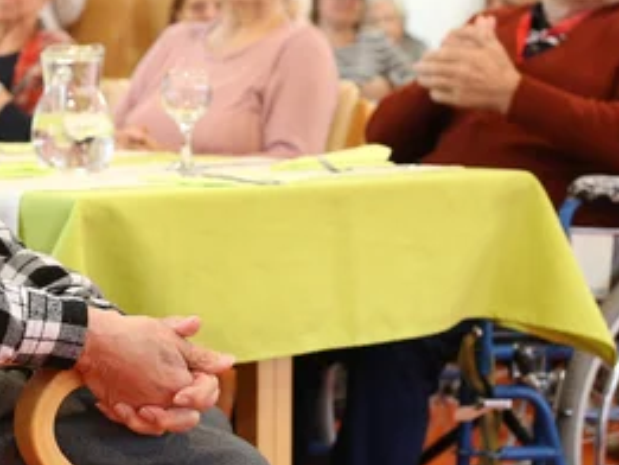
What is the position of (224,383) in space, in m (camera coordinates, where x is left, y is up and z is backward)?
(0.11, -0.20, -2.43)

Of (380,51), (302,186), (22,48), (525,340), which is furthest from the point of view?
(380,51)

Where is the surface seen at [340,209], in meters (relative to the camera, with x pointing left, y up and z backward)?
(-0.04, 0.03, -2.31)

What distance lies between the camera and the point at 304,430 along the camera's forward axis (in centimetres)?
296

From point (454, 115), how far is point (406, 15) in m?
5.40

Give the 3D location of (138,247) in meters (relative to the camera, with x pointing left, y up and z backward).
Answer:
(0.19, -0.02, -2.12)

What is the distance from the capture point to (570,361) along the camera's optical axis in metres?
2.82

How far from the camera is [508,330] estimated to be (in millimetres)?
2850

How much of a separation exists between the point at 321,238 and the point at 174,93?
0.52 m

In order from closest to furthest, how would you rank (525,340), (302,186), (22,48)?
(302,186) < (525,340) < (22,48)

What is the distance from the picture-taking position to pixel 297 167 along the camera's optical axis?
2.58 metres

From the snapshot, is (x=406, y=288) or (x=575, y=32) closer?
(x=406, y=288)

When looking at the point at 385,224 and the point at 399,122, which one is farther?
the point at 399,122

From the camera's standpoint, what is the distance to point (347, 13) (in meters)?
6.92

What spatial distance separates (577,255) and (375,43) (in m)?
4.24

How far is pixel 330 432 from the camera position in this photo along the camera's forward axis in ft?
9.94

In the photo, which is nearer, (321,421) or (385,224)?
(385,224)

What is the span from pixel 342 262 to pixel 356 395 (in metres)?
0.32

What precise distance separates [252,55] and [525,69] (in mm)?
747

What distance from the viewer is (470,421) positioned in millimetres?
2661

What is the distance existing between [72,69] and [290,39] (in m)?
1.10

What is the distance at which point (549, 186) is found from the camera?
9.89ft

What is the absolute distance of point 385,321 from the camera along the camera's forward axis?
238 cm
